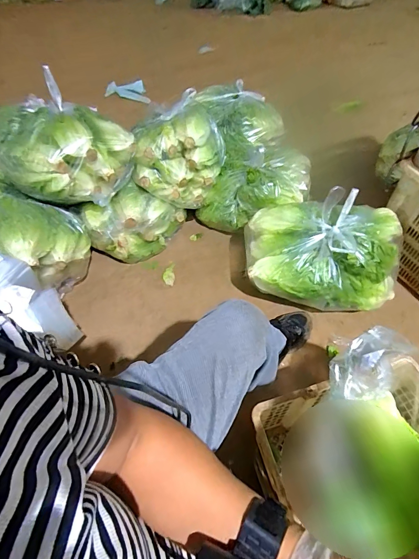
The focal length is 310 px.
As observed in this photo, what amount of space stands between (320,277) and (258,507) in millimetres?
606

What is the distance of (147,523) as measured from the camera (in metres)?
0.30

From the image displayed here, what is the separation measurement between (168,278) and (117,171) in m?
0.37

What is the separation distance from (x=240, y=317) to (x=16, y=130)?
0.85 metres

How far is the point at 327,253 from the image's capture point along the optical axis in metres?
0.82

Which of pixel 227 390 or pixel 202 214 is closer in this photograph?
pixel 227 390

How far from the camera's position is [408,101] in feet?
4.98

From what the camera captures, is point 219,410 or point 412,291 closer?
point 219,410

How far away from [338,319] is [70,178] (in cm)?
87.4

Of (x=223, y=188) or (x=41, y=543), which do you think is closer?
(x=41, y=543)

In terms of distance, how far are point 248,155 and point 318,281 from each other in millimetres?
554

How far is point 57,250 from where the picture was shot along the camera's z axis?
87.2 centimetres

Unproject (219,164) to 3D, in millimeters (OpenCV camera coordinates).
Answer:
(35, -398, 1050)

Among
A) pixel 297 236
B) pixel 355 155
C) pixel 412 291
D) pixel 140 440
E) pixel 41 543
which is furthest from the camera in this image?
pixel 355 155

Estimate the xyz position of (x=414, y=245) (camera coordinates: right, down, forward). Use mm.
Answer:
(618, -105, 908)

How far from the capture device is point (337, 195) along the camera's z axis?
0.86m

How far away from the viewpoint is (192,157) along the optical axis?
98.0cm

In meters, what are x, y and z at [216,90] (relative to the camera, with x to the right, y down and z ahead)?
(0.031, -0.845, 1.350)

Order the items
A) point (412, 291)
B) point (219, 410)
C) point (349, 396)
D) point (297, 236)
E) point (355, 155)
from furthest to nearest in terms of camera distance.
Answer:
point (355, 155), point (412, 291), point (297, 236), point (349, 396), point (219, 410)

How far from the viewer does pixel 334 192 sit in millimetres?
861

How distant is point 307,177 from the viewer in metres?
1.05

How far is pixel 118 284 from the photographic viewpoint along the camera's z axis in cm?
102.1

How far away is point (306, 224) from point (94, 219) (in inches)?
25.68
